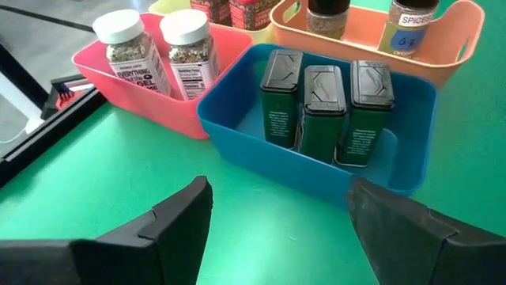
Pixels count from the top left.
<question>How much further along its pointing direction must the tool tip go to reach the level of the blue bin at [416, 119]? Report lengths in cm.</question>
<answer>13.7 cm</answer>
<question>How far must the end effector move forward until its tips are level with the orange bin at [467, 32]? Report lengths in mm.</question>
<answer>204 mm</answer>
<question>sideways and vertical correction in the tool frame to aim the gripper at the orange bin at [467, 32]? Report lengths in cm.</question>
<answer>21.9 cm to the right, 7.6 cm up</answer>
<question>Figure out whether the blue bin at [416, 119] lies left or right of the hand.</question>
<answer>right</answer>
